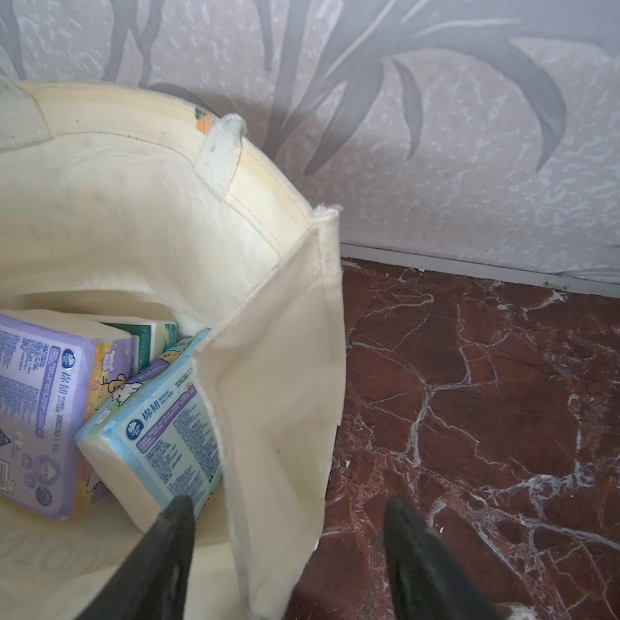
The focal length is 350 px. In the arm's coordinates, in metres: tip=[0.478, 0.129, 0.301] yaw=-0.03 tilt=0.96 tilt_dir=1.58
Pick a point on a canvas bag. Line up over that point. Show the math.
Canvas bag: at (67, 197)
Going straight down, the gripper lands at: (302, 513)
Error right in the picture ~ -0.167 m
Error up in the picture ~ 0.188 m
Picture right, in the arm's axes = (cos(yaw), sin(yaw)) = (cos(-0.03), sin(-0.03)) = (1.000, -0.030)
Picture up, in the arm's axes = (-sin(yaw), cos(yaw)) = (0.030, 1.000)
Move = error right * picture right + error up * picture up = -0.167 * (1.000, -0.030) + 0.188 * (0.030, 1.000) = (-0.161, 0.193) m
Target = tip + move = (0.478, 0.129) + (-0.161, 0.193) = (0.317, 0.322) m
Distance to move = sqrt((-0.161)**2 + 0.193**2) = 0.251 m
Lined up before the move (within 0.02 m)? 0.251 >= 0.02, so no
